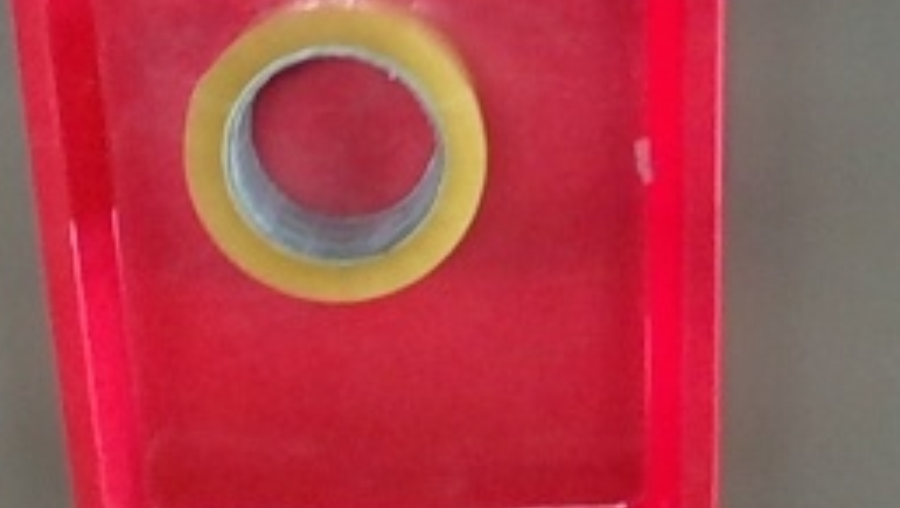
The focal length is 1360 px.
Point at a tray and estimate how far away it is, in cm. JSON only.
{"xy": [327, 422], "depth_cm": 58.5}
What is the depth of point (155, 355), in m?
0.579
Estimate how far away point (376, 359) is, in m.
0.577
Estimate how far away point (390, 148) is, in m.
0.553
